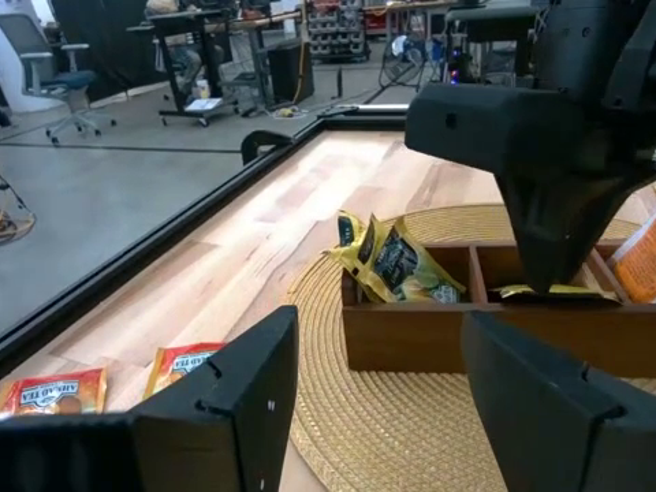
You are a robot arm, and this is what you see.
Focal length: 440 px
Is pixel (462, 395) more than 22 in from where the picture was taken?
No
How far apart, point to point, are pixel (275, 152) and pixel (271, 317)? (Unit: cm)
approx 54.7 cm
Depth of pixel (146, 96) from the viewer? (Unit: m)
Depth: 5.328 m.
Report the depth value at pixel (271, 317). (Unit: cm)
9.8 cm.
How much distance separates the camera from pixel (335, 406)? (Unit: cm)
23.7 cm, roughly.
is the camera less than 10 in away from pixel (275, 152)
No
